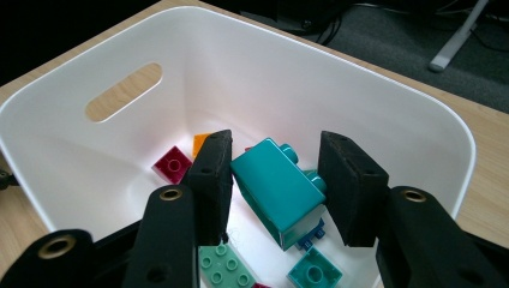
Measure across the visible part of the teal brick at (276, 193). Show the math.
Actual size ≈ 2.3 cm
Edges: (254, 210), (304, 173)
Size in the image = √((304 - 254)² + (210 - 173)²) = 62 px
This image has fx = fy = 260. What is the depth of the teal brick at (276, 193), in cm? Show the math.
Distance from the camera = focal length × actual size / size in the image = 260 × 2.3 / 62 = 9.6 cm
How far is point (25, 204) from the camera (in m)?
0.300
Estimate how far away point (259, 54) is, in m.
0.223
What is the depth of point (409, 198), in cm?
7.0
